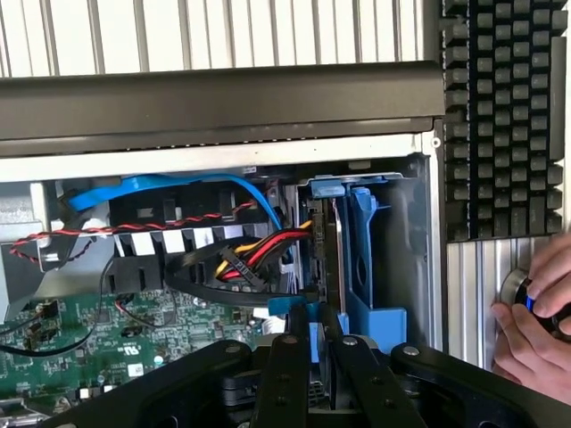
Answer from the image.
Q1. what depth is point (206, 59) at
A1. approximately 0.329 metres

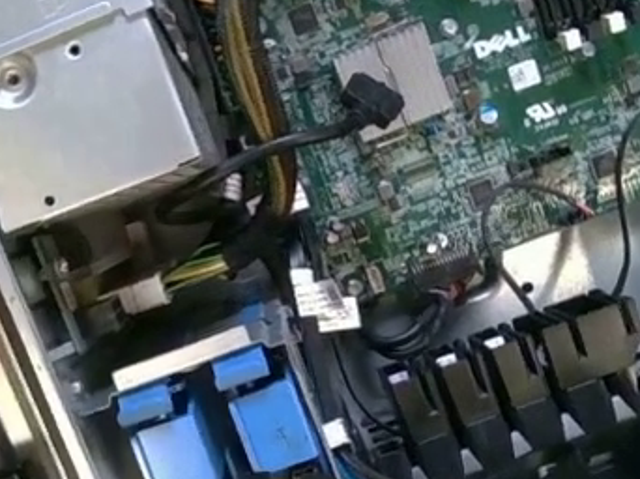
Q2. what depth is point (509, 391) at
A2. approximately 0.298 metres

